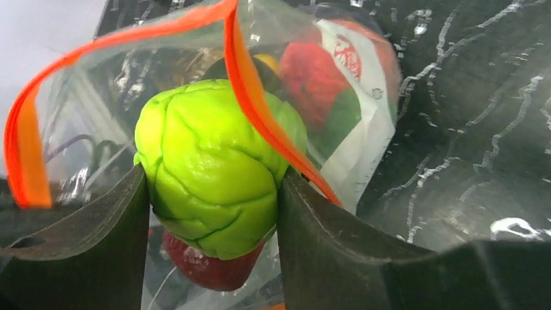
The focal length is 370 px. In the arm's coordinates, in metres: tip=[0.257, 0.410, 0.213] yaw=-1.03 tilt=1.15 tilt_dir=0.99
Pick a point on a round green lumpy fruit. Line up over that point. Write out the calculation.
Round green lumpy fruit: at (212, 165)
Going straight down, the gripper lands at: (387, 163)
Offset right in the picture ≈ 0.019 m, ignoring height (the point only appears left of the landing spot because of the viewpoint)
Offset up in the picture ≈ 0.003 m
Picture right, in the arm's axes = (cos(yaw), sin(yaw)) = (cos(-1.03), sin(-1.03)) = (0.515, -0.857)
Picture up, in the arm's axes = (-sin(yaw), cos(yaw)) = (0.857, 0.515)
Move = offset right × picture right + offset up × picture up = 0.019 × (0.515, -0.857) + 0.003 × (0.857, 0.515) = (0.012, -0.015) m
New position = tip + move = (0.257, 0.410) + (0.012, -0.015) = (0.269, 0.395) m
Distance to move = √(0.012² + (-0.015)²) = 0.019 m
Lined up to begin with (within 0.02 m)? 0.019 < 0.02, so yes
